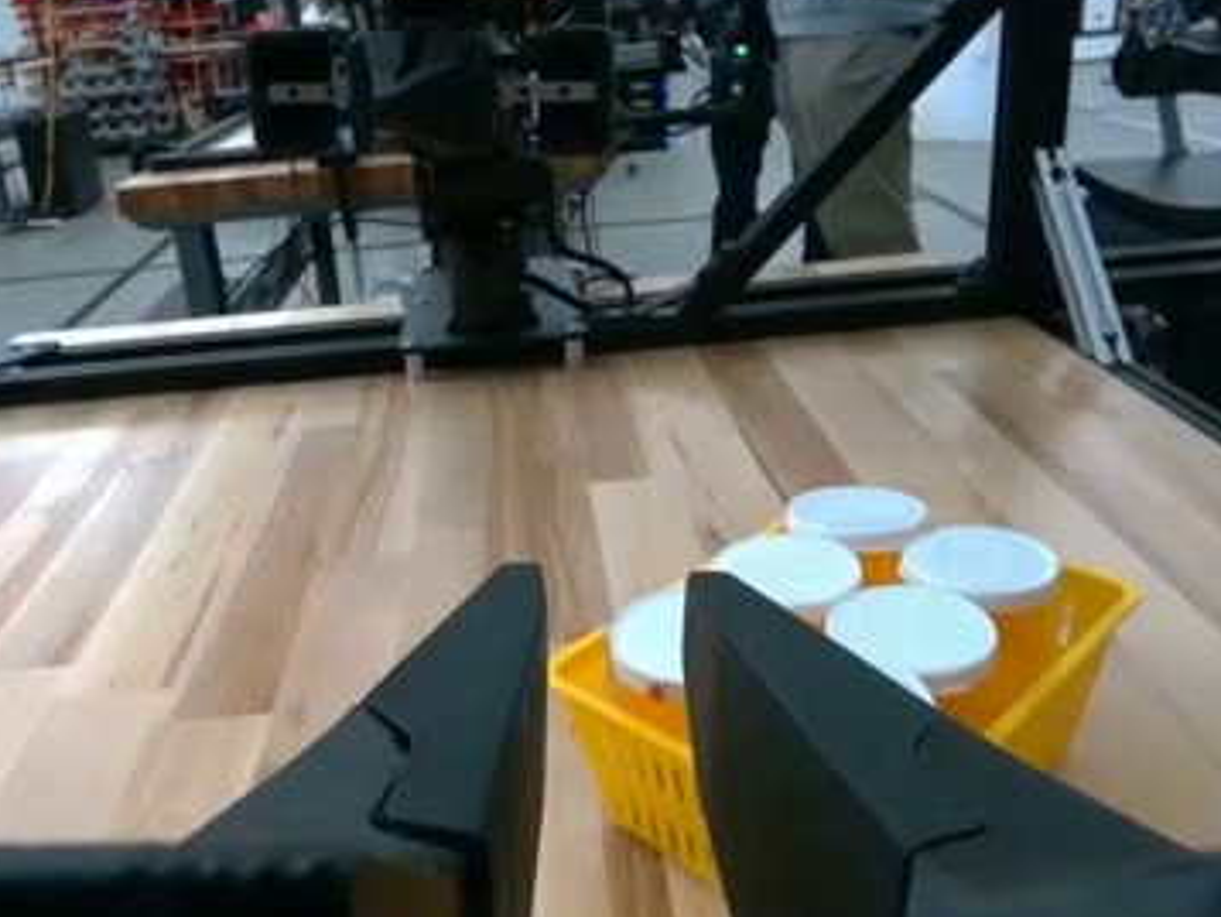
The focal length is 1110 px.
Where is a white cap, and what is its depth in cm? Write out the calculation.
Location: (979, 562)
Endpoints: (901, 569), (1058, 569)
Size in the image = 1058 - 901 = 157 px
Real size ≈ 4.5 cm
Distance = focal length * real size / size in the image = 1110 * 4.5 / 157 = 31.8 cm
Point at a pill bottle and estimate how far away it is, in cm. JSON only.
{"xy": [873, 518], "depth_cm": 36.2}
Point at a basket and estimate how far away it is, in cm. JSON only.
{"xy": [637, 754], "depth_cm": 31.1}
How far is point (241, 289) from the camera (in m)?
1.935
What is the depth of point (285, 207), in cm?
168.9
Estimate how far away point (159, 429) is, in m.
0.700
